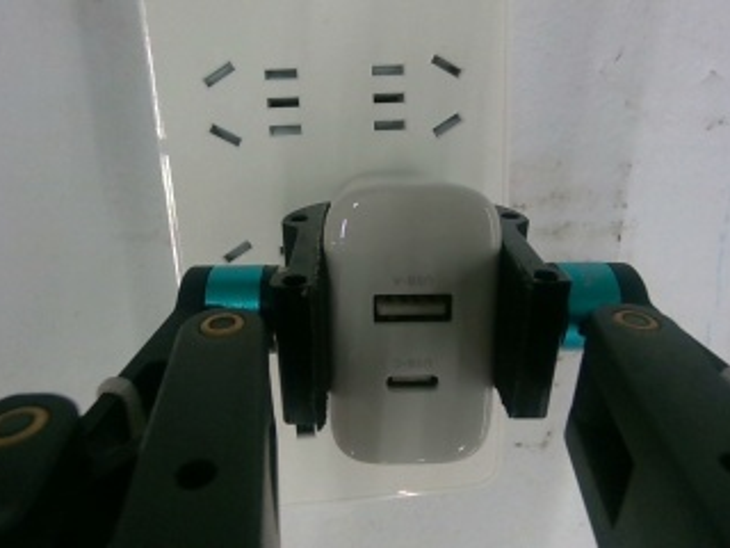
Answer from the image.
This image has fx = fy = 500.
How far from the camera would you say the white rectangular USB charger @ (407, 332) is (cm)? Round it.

About 10 cm.

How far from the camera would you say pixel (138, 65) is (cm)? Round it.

About 14 cm.

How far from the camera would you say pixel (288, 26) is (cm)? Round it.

About 11 cm.

